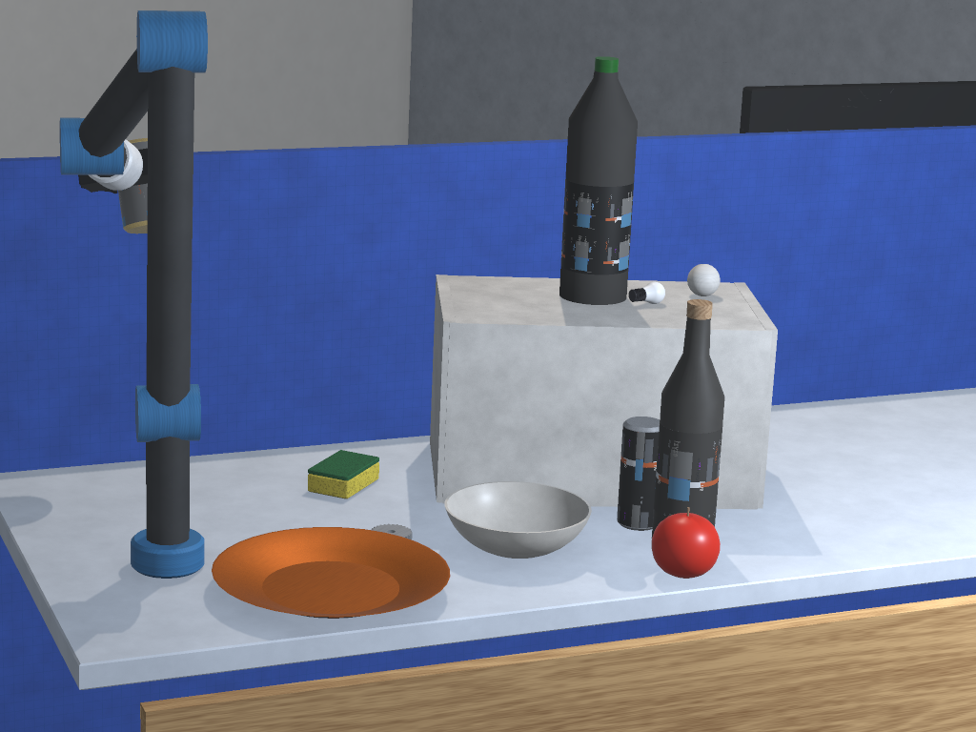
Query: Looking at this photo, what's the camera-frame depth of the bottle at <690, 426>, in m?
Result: 2.58
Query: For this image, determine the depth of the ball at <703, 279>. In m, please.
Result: 2.83
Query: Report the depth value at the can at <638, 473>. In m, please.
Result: 2.66
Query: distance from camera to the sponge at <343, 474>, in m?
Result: 2.74
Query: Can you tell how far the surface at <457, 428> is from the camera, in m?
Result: 2.72
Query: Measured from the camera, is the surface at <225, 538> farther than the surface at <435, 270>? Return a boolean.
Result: False
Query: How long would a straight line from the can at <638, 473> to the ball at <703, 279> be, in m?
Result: 0.31
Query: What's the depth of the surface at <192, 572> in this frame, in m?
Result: 2.48
